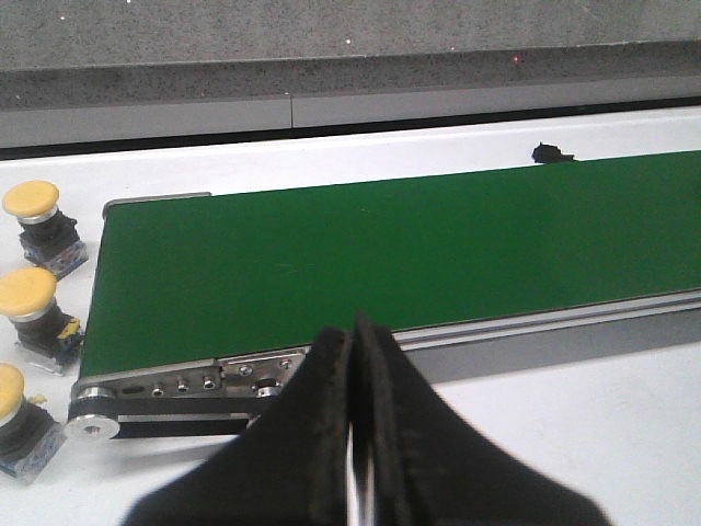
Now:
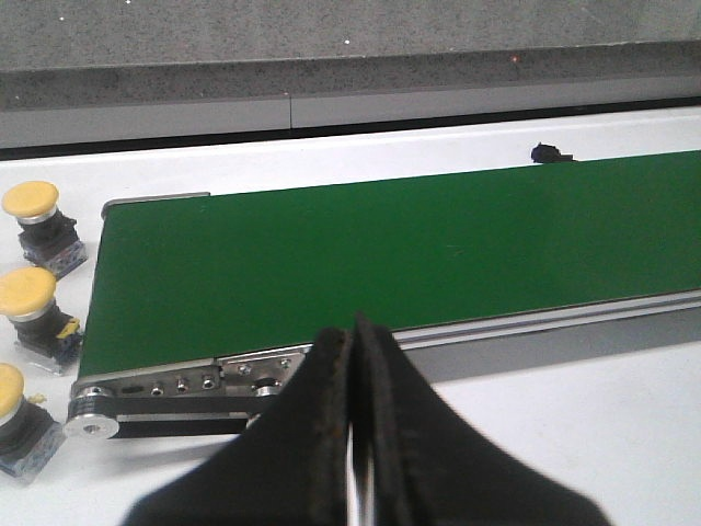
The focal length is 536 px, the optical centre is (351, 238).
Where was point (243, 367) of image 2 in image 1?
[244, 368]
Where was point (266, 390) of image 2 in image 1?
[267, 391]
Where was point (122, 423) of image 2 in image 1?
[122, 424]
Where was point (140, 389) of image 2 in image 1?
[141, 390]
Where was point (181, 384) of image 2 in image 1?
[181, 384]
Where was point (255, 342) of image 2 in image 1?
[256, 342]
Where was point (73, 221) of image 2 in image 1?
[74, 221]
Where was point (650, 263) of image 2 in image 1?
[651, 264]
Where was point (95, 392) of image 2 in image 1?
[96, 393]
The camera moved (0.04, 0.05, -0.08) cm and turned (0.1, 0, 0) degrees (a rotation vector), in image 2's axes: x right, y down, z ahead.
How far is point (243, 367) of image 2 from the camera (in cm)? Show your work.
Match in image 1: (244, 368)
Lens distortion: small
With the camera's turn undone = (244, 368) rotated by (-0.1, 0, 0) degrees = (244, 369)
Shift in y = 369 − 367 = 2 px, too small to triangulate
Depth by eye ≈ 32.4 cm
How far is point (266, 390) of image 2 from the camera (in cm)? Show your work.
Match in image 1: (267, 391)
Lens distortion: small
With the camera's turn undone = (267, 391) rotated by (-0.1, 0, 0) degrees = (267, 392)
Shift in y = 392 − 390 = 2 px, too small to triangulate
Depth by eye ≈ 33.5 cm
